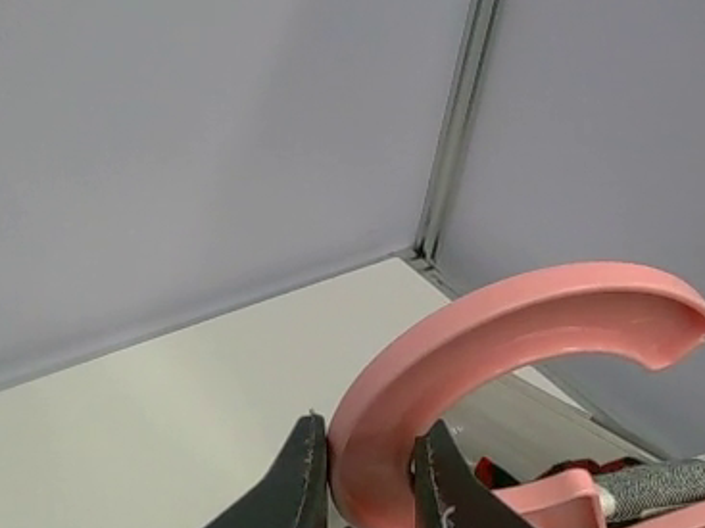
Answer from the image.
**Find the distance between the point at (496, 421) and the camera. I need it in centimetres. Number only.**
80.8

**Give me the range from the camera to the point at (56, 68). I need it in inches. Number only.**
26.9

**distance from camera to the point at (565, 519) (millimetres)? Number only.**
163

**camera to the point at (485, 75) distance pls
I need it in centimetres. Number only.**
100.9

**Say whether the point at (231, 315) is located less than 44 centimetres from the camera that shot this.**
no

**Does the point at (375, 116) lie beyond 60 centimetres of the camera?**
yes

